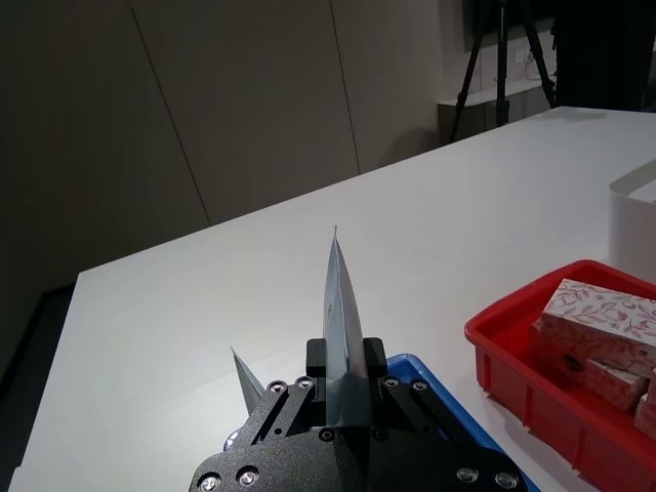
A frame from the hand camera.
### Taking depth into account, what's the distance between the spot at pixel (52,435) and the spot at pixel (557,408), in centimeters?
51.7

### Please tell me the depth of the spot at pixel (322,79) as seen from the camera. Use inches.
89.7

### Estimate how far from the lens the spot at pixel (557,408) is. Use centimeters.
30.3

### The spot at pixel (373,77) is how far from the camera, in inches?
94.0

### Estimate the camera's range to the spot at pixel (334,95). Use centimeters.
233.9

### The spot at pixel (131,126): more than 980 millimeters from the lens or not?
Yes.

